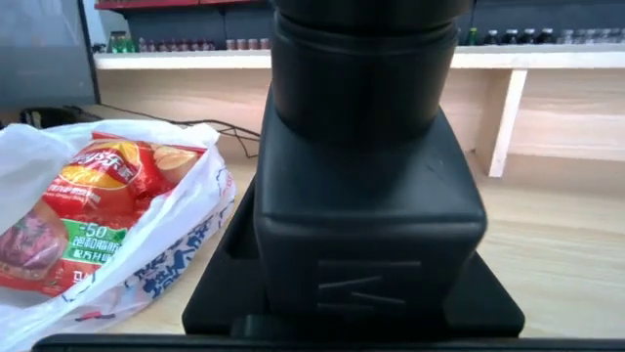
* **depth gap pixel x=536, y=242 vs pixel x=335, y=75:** 298 millimeters
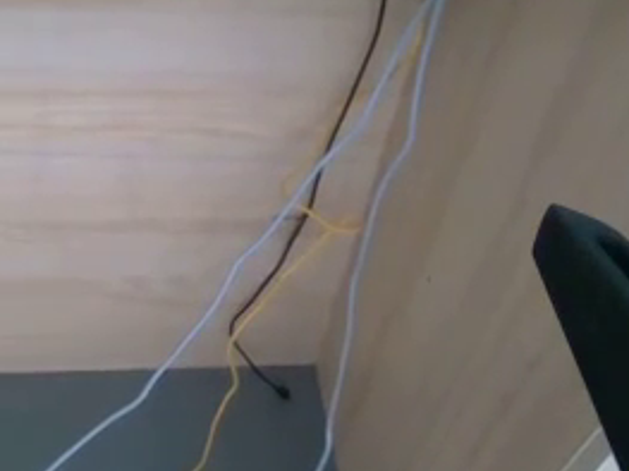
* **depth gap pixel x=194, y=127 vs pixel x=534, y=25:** 224 millimeters
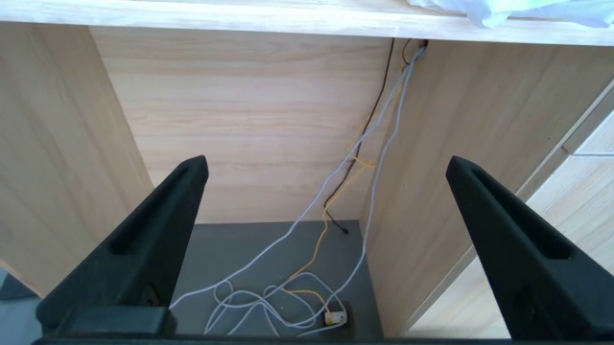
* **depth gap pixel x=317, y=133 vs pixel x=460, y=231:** 336 millimeters
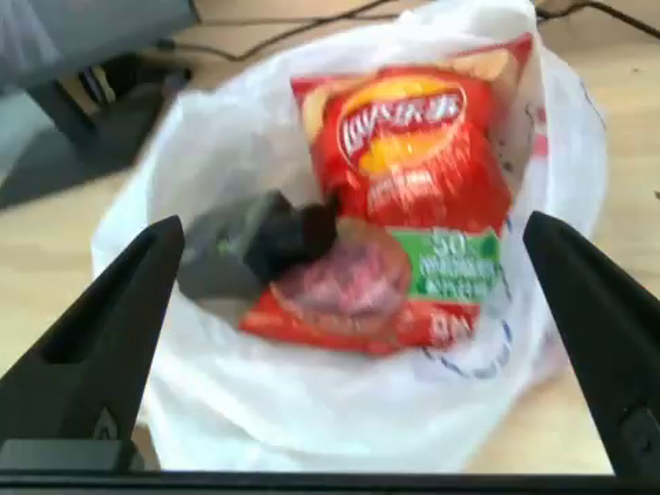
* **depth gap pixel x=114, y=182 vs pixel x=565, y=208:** 329 millimeters
